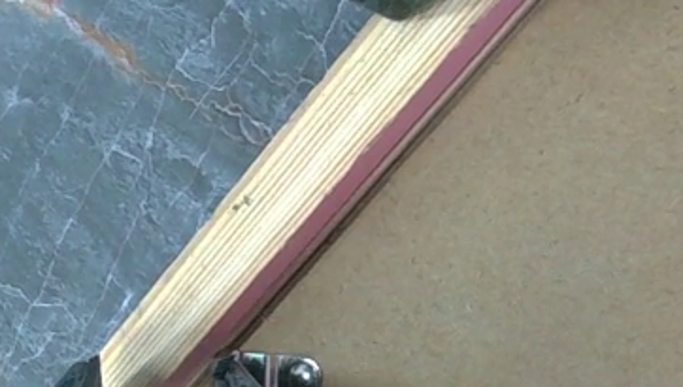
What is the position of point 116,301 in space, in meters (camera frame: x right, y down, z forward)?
(-0.051, 0.024, 0.179)

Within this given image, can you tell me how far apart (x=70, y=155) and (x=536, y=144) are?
0.110 metres

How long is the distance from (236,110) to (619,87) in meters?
0.074

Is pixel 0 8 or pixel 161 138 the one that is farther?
pixel 0 8

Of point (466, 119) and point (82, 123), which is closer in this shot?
point (466, 119)

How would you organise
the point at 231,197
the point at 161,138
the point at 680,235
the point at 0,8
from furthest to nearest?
1. the point at 0,8
2. the point at 161,138
3. the point at 231,197
4. the point at 680,235

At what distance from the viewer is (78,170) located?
0.625ft

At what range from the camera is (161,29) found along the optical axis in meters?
0.185

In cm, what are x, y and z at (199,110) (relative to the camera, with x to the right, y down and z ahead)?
(-3.1, -1.8, 17.7)

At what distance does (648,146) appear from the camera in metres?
0.128

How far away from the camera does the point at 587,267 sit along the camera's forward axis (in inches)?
5.04

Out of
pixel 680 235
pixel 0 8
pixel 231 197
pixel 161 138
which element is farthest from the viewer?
pixel 0 8

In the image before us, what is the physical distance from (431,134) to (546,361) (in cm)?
3.9

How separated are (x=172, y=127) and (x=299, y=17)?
36 mm

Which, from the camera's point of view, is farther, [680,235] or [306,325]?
[306,325]

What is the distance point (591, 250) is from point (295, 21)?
75 mm

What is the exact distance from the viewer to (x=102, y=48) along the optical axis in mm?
193

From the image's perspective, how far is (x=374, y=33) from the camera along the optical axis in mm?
138

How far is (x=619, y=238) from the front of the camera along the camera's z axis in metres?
0.127

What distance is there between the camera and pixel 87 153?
18.9 cm

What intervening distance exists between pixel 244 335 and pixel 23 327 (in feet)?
0.240

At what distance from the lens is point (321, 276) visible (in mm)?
146

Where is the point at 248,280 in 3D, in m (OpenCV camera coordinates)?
(-0.016, 0.015, 0.142)
